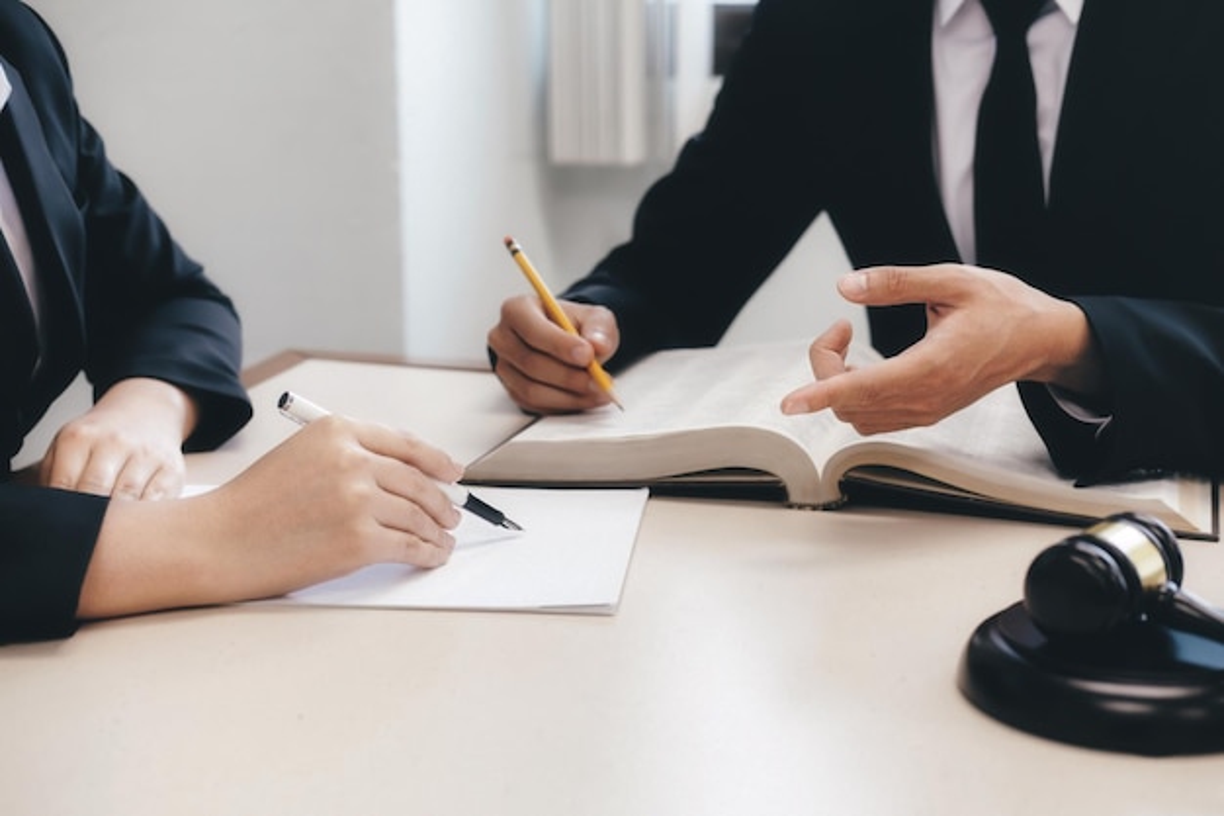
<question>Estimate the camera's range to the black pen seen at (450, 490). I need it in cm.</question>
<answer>The depth is 109.8 cm.</answer>
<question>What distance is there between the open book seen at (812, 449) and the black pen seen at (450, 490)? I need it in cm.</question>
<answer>They're about 21.2 cm apart.</answer>
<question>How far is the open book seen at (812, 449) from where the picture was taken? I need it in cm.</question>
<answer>Around 118.7 cm.</answer>
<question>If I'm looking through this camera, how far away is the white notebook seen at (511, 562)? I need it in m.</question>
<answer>1.073 m from the camera.</answer>
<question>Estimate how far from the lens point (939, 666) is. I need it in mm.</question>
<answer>About 969 mm.</answer>
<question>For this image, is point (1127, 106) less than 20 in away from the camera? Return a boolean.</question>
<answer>false</answer>
